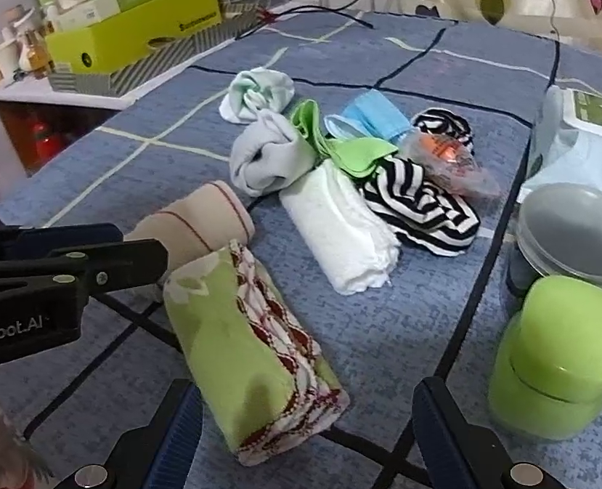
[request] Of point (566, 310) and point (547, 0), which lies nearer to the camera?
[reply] point (566, 310)
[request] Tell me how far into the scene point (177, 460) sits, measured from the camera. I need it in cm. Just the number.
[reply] 8.8
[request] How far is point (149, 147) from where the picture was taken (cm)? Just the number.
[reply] 41.3
